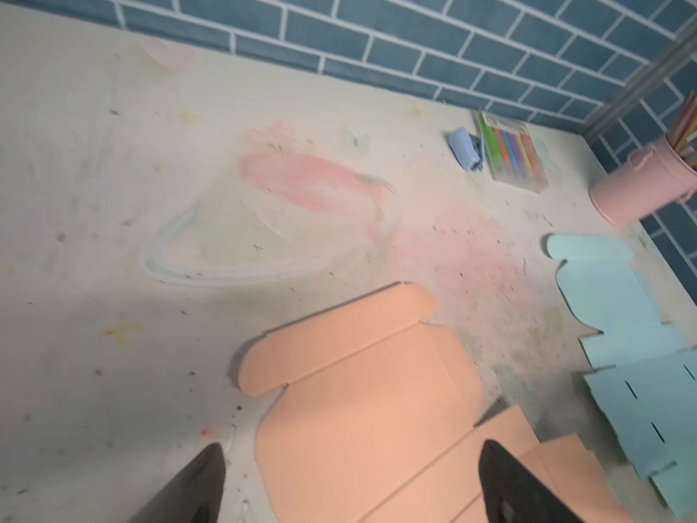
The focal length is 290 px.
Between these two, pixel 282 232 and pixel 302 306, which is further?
pixel 282 232

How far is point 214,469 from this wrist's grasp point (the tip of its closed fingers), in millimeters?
39

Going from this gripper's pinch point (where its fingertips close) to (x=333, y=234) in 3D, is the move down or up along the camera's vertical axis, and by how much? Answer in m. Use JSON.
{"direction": "up", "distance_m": 0.083}

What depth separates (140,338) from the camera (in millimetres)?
210

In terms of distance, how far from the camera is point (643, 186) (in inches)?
19.18

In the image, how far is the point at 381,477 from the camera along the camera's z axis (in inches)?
8.51

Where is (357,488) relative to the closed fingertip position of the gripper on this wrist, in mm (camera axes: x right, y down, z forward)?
(8, 100, 118)

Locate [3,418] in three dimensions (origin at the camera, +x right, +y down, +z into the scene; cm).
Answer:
(-20.5, 8.6, 16.7)

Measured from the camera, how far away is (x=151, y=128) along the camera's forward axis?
303 mm

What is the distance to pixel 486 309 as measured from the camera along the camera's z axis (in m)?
0.337

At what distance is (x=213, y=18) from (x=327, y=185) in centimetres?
25.9

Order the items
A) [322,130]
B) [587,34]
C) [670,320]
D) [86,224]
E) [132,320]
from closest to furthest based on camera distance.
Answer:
[132,320] → [86,224] → [322,130] → [670,320] → [587,34]

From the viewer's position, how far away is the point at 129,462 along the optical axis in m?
0.175

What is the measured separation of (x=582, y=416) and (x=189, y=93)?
54.9 cm

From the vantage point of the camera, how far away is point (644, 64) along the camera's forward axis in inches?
24.01

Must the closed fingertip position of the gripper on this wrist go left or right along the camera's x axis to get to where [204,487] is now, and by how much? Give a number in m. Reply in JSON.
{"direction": "left", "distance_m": 0.038}

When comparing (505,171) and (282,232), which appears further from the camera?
(505,171)

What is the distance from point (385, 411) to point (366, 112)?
14.75 inches

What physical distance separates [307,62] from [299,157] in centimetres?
20.0

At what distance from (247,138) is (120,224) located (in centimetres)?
15.4

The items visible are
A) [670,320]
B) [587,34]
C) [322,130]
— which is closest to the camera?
[322,130]

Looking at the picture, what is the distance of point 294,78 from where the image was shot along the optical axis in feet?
1.371

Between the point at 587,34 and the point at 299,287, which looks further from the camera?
the point at 587,34

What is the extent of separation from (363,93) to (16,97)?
379 mm

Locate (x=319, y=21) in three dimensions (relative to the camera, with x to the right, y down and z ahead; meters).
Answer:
(-0.040, -0.303, 0.427)

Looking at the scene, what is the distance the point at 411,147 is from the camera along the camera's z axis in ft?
1.433

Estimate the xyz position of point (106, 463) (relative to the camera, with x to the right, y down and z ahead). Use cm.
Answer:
(-14.9, 11.6, 17.1)
